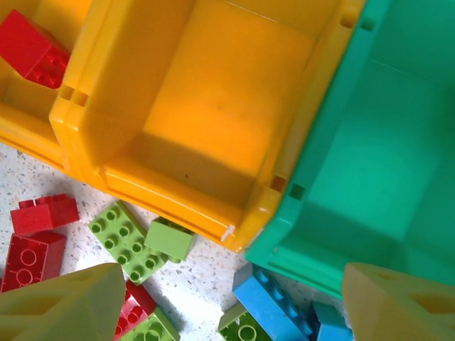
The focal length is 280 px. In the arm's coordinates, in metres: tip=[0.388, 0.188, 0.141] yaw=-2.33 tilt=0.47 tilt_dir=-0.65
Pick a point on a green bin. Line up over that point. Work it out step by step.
Green bin: pixel (320, 199)
Going straight down, the gripper lands at: (239, 231)
Offset right in the picture: about 0.062 m
Offset up in the picture: about 0.015 m
Picture right, in the arm's axes = (cos(yaw), sin(yaw)) = (cos(-2.33), sin(-2.33)) = (-0.688, -0.725)
Picture up, in the arm's axes = (-sin(yaw), cos(yaw)) = (0.725, -0.688)
Move = offset right * picture right + offset up * picture up = 0.062 * (-0.688, -0.725) + 0.015 * (0.725, -0.688) = (-0.032, -0.055) m
Target = tip + move = (0.388, 0.188) + (-0.032, -0.055) = (0.356, 0.133) m
Distance to move = sqrt((-0.032)^2 + (-0.055)^2) = 0.064 m
Lined up already (within 0.02 m)? 0.064 >= 0.02, so no
